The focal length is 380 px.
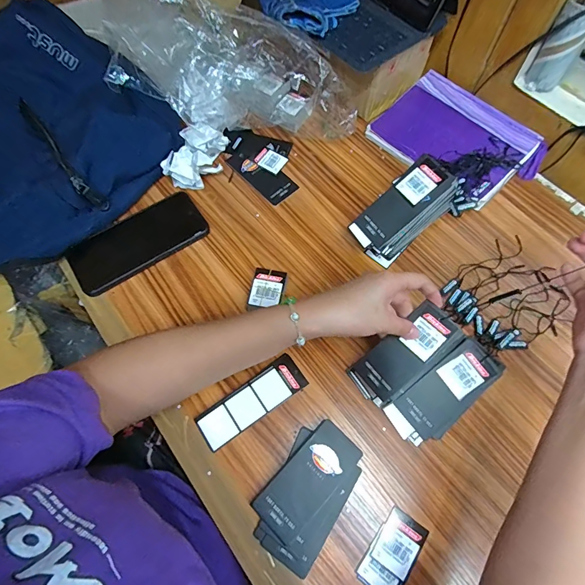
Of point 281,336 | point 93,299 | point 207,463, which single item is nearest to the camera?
point 281,336

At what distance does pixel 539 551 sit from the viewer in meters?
0.233

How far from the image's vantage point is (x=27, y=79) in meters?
0.517

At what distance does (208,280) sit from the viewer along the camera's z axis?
1.569 feet

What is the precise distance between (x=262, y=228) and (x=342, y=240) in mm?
109

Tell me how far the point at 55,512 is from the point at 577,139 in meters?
0.669

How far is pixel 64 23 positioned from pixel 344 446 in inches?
26.88

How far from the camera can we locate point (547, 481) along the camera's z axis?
24.8 centimetres

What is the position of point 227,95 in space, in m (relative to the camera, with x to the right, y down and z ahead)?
(-0.093, -0.282, 0.537)

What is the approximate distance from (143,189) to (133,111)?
110 millimetres

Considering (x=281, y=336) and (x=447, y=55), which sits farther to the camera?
(x=447, y=55)

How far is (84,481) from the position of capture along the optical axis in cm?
27.0

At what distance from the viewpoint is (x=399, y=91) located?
1.906 ft

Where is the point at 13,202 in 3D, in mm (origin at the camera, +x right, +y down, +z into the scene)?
(-359, -116, 485)

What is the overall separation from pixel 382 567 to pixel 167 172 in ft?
1.679

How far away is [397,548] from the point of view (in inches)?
14.02

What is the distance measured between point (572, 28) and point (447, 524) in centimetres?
57.7

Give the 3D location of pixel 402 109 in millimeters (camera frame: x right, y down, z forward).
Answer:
(171, -286, 583)

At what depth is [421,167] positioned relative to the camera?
17.29 inches

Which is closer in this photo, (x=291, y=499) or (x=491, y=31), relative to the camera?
(x=291, y=499)

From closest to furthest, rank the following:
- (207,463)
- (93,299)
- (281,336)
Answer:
(281,336) < (207,463) < (93,299)

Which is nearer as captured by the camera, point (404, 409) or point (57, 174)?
point (404, 409)

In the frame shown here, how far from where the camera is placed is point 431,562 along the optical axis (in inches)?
14.07
